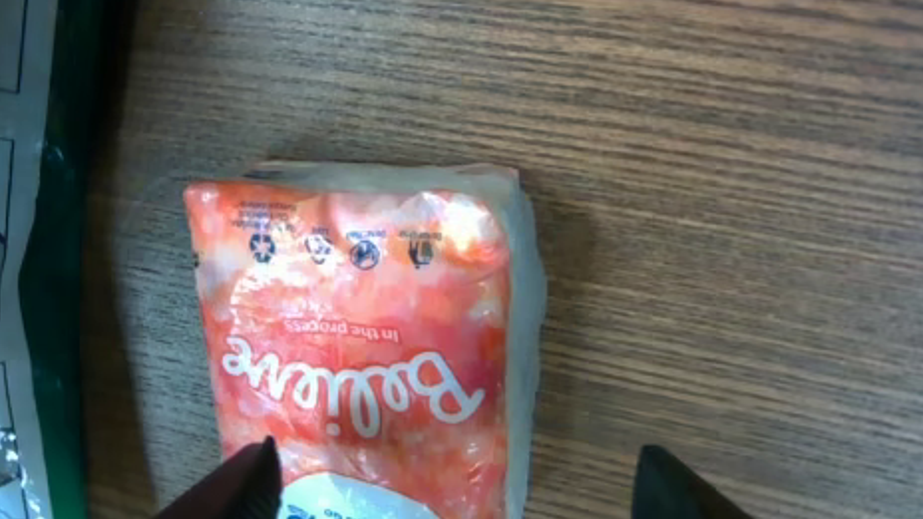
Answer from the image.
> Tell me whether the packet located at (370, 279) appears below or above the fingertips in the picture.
above
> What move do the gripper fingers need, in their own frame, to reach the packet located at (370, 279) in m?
0.012 left, 0.026 up and 0.013 forward
